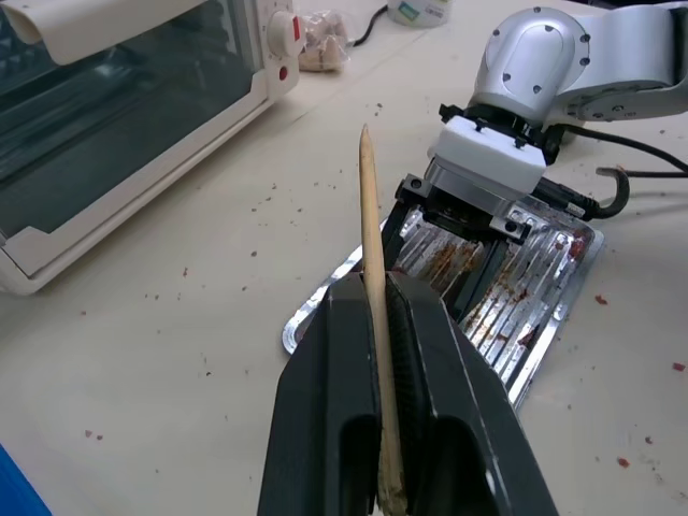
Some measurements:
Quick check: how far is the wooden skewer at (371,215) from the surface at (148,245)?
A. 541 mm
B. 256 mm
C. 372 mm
B
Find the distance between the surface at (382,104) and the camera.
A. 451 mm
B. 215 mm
A
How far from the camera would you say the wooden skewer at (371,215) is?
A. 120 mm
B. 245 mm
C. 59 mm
A
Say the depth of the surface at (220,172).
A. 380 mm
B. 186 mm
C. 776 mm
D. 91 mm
A
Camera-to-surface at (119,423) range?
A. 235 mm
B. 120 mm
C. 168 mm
A
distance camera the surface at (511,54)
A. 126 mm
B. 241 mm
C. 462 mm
B
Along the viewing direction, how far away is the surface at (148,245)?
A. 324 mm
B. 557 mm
A
